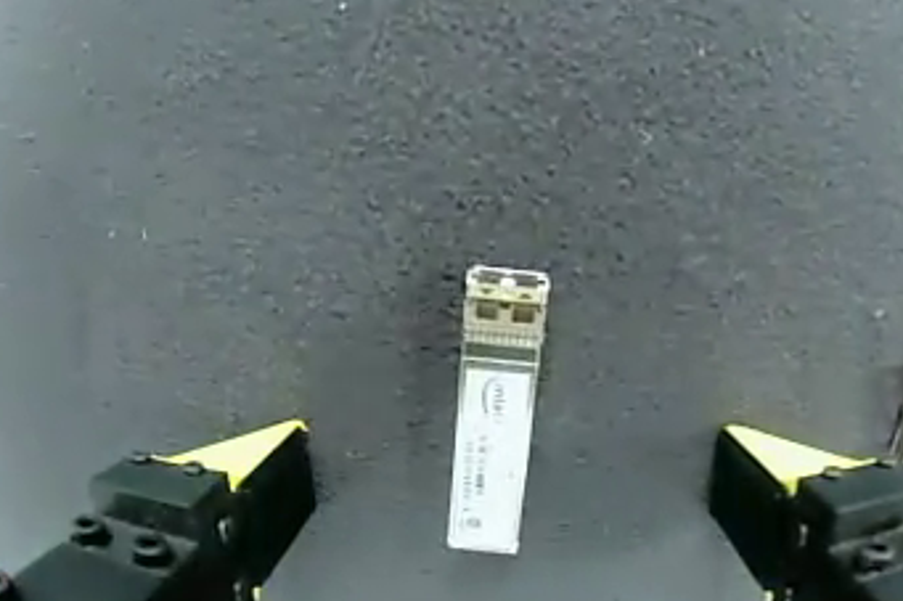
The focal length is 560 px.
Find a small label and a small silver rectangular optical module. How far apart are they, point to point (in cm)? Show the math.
Small label: pixel (493, 416), depth ≈ 9.3 cm
Small silver rectangular optical module: pixel (504, 308), depth ≈ 9.2 cm
Offset across the image ≈ 1.9 cm
Depth offset = 9.3 − 9.2 = 0.1 cm
Distance = √(offset across the image² + depth offset²) = √(1.9² + 0.1²) = 1.9 cm
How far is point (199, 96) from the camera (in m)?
0.10
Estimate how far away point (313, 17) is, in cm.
10.1
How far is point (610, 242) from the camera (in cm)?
10.0
